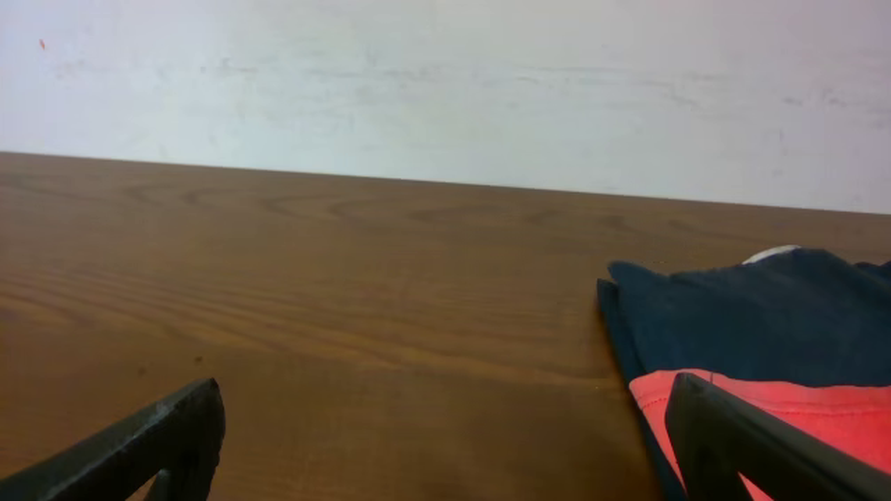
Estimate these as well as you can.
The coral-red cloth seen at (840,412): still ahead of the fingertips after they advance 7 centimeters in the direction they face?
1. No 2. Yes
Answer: 2
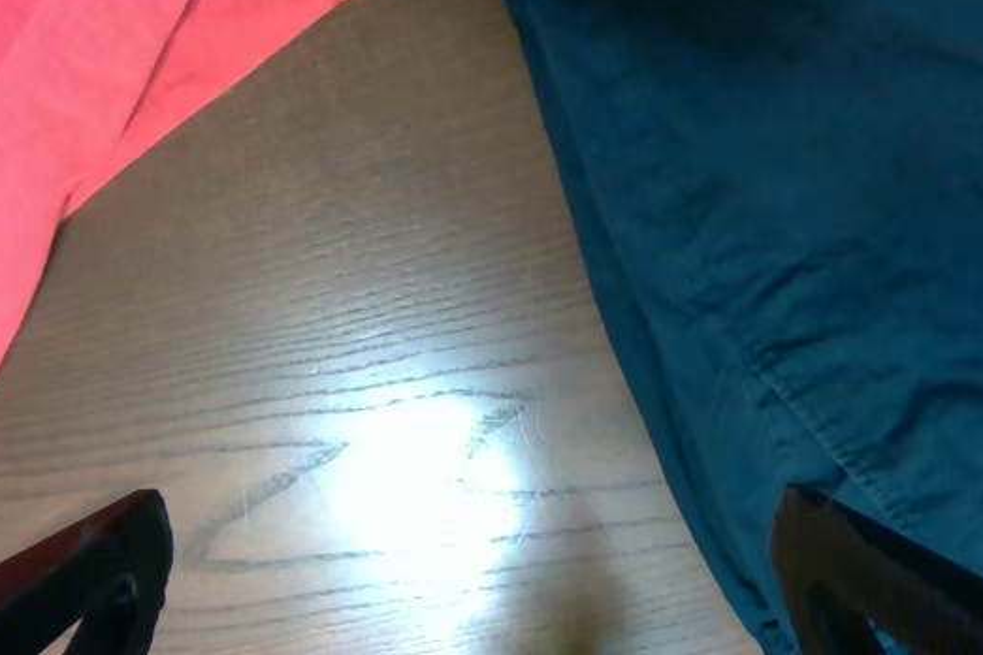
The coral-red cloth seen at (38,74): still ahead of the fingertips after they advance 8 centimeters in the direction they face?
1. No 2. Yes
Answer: 2
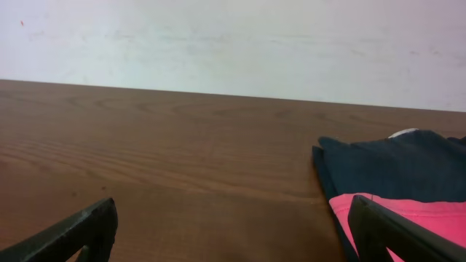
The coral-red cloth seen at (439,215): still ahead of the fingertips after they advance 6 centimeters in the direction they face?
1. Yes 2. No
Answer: 1
